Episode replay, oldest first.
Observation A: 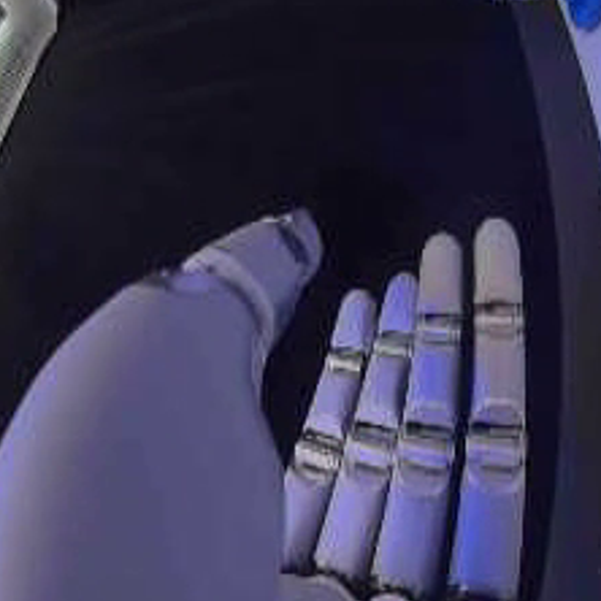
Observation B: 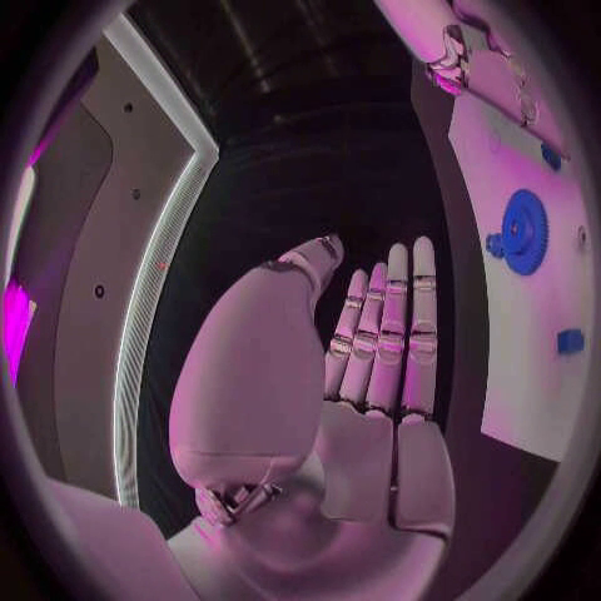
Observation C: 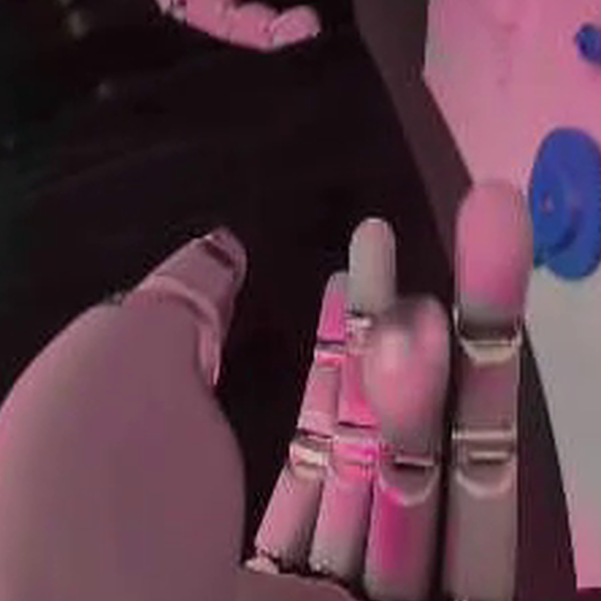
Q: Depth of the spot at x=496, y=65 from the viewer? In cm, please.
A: 22.5 centimeters
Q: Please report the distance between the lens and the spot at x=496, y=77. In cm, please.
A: 22.9 centimeters
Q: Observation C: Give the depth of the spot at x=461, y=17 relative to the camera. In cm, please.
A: 26.2 centimeters
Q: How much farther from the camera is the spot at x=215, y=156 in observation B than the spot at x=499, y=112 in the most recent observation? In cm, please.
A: 101.1 centimeters
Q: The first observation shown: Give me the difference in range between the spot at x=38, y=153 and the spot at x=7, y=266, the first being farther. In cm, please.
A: 14.1 centimeters
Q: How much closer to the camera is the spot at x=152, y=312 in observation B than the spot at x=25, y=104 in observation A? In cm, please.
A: 19.5 centimeters
